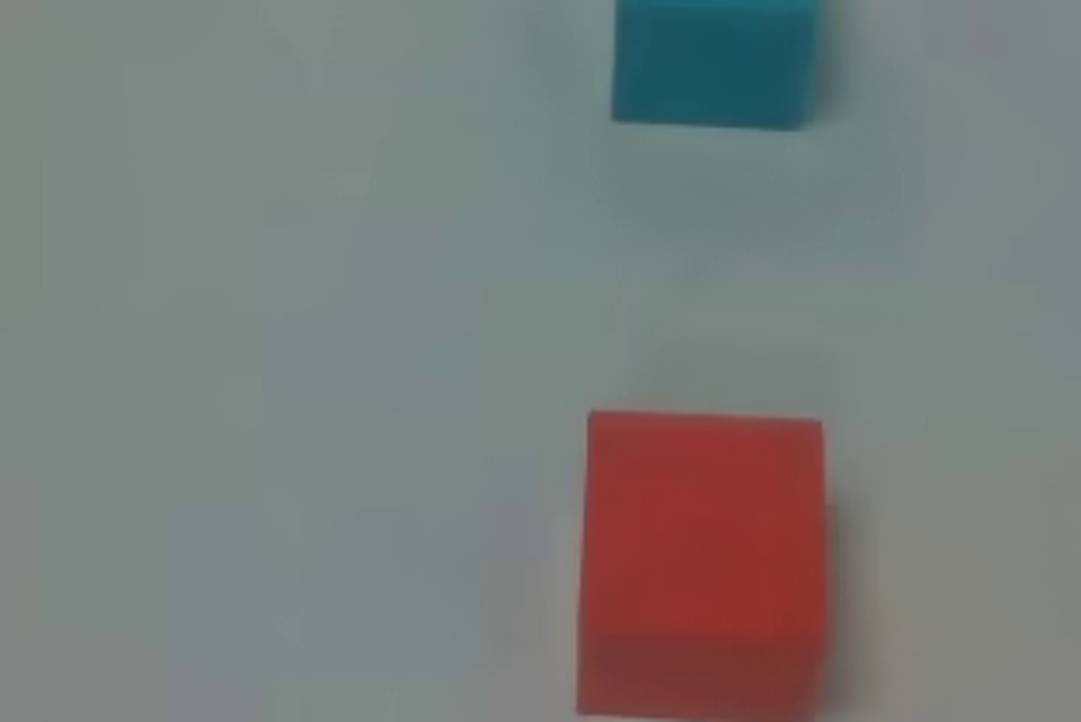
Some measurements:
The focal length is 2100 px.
**What's the red matte cube seen at 702,627's width? Give it in cm. Just the number.**
4

**Work out how far the red matte cube seen at 702,627 is from the camera's viewpoint. Give it in cm. Just the number.**
34

